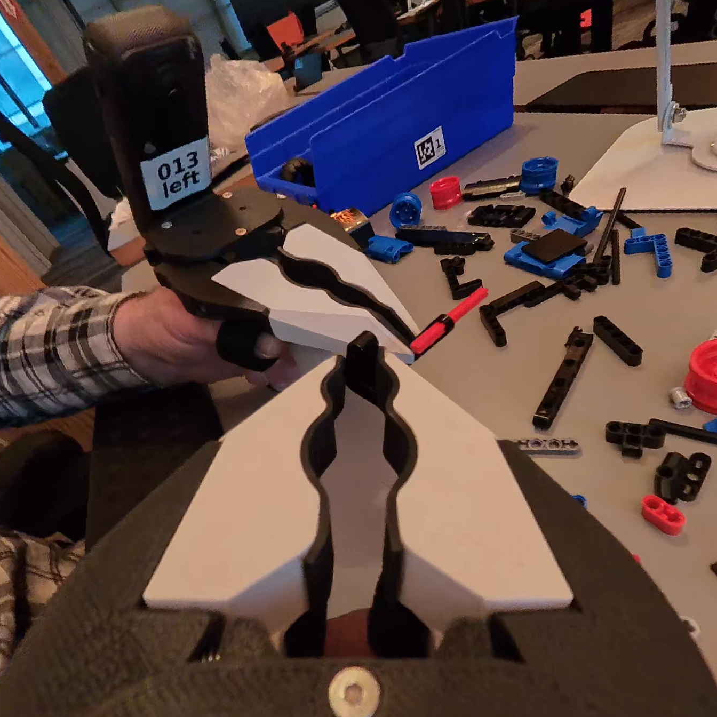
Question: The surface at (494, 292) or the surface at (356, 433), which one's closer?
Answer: The surface at (356, 433) sits closer.

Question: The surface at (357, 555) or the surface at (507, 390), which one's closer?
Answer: The surface at (357, 555) sits closer.

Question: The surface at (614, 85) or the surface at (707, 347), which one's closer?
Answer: The surface at (707, 347) sits closer.

